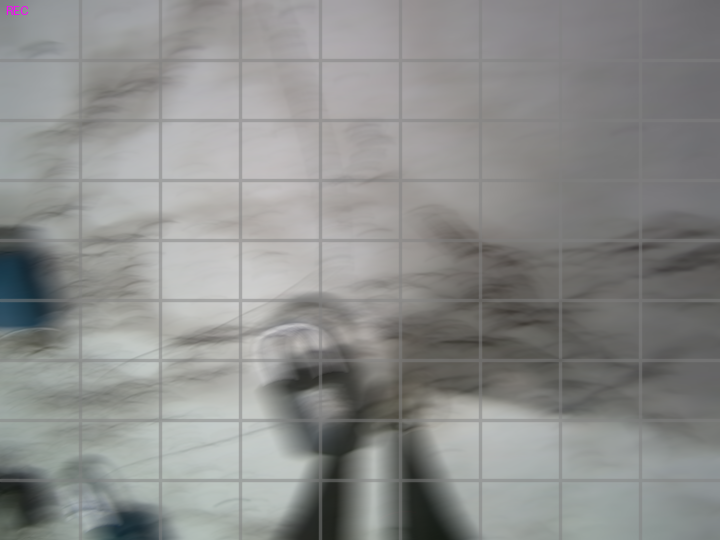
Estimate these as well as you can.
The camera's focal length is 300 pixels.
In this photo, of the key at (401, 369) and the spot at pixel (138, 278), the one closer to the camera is the key at (401, 369).
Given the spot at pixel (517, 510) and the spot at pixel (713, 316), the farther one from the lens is the spot at pixel (517, 510).
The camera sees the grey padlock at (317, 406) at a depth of 11 centimeters.
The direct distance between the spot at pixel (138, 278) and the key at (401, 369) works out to 12 centimeters.
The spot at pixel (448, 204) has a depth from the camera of 9 centimeters.
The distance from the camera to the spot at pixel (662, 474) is 9 centimeters.
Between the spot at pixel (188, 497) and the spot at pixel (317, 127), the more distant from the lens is the spot at pixel (188, 497).
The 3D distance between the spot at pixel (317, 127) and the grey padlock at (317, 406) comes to 9 centimeters.
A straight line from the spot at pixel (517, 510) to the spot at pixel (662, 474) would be 5 centimeters long.
